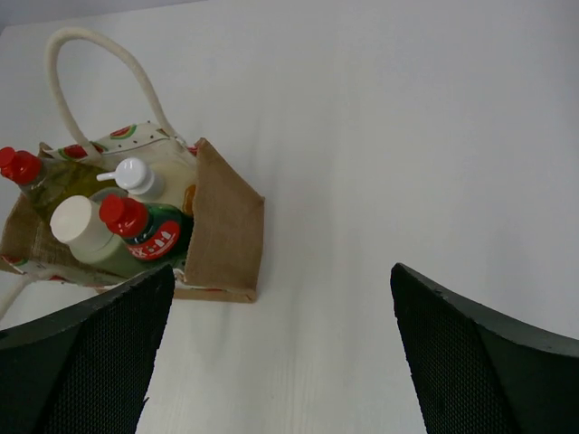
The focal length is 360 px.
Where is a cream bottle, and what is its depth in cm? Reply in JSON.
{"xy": [77, 226], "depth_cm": 32.3}
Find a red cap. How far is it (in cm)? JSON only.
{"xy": [21, 166], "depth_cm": 31.1}
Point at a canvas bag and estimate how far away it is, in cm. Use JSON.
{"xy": [223, 255], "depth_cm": 36.3}
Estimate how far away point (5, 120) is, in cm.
64.6
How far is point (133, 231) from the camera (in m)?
0.268
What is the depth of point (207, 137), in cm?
53.0
